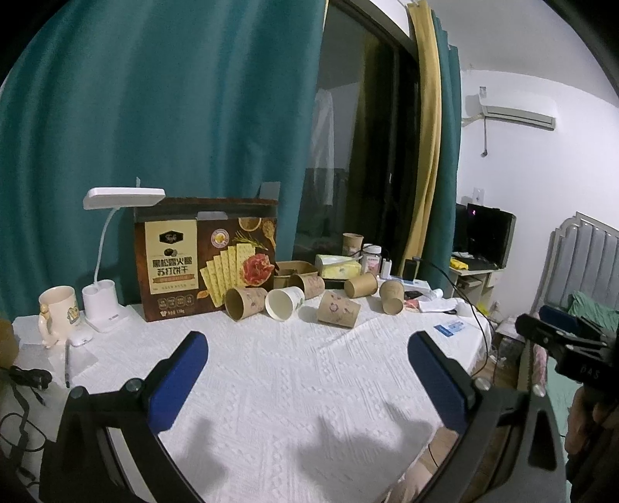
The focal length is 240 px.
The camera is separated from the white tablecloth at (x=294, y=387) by 33.7 cm.
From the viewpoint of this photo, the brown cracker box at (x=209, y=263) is 49.0 cm away.
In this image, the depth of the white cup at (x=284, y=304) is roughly 52.9 cm.
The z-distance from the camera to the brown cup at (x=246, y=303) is 49.2 cm.
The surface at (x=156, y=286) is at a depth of 42.6 cm.
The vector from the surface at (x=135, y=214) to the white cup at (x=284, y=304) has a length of 37.6 cm.
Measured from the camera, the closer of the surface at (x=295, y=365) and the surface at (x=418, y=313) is the surface at (x=295, y=365).
